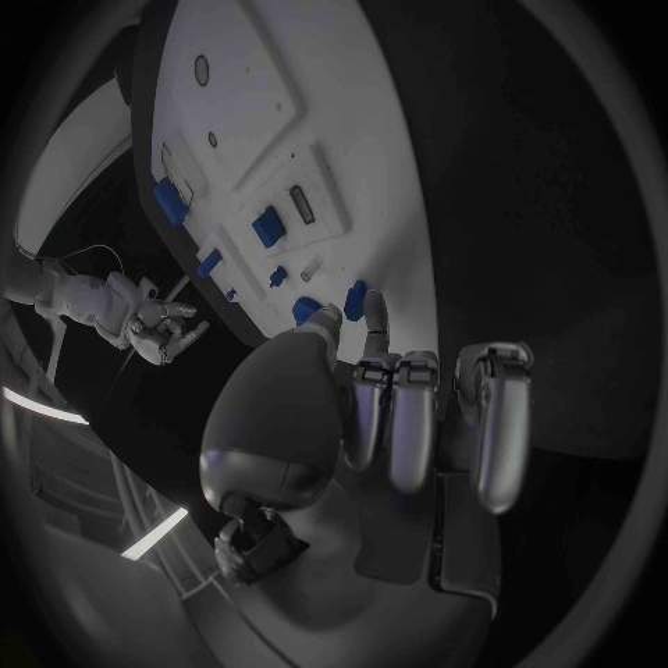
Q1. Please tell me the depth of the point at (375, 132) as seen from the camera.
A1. About 7 centimetres.

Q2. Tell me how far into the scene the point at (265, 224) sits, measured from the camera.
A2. About 13 centimetres.

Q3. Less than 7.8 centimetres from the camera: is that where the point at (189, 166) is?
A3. No.

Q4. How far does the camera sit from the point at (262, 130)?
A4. About 9 centimetres.

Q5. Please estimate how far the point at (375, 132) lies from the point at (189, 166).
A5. About 21 centimetres.

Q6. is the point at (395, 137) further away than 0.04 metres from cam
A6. Yes.

